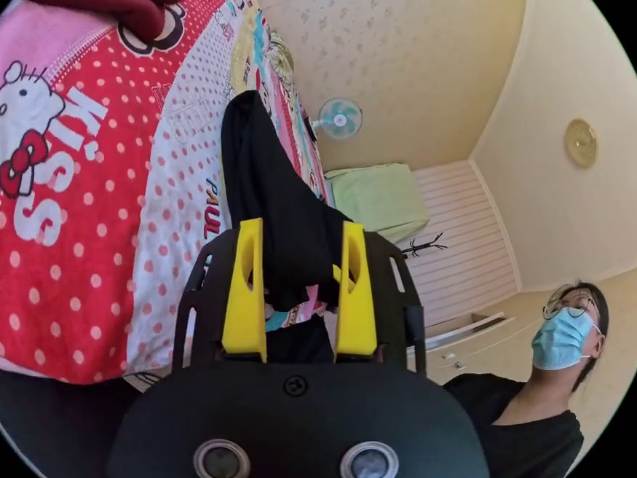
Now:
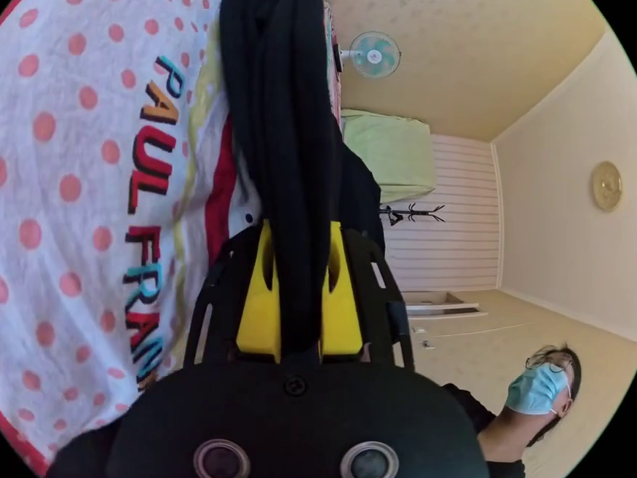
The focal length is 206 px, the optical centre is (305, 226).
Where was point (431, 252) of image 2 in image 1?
[444, 280]
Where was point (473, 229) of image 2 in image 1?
[478, 245]
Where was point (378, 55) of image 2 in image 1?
[343, 117]
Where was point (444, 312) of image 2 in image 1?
[471, 331]
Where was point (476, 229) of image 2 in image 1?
[480, 244]
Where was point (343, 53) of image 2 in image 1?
[314, 124]
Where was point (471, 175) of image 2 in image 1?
[460, 195]
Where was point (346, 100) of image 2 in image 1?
[326, 164]
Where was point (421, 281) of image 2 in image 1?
[443, 311]
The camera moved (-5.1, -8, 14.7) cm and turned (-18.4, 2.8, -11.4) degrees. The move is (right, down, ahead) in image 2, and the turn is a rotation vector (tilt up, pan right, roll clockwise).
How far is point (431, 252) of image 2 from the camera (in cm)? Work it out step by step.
In image 1: (444, 280)
Lens distortion: too large to triangulate
Depth ≈ 255.5 cm
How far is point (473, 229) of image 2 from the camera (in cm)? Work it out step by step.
In image 1: (478, 245)
Lens distortion: too large to triangulate
Depth ≈ 237.2 cm
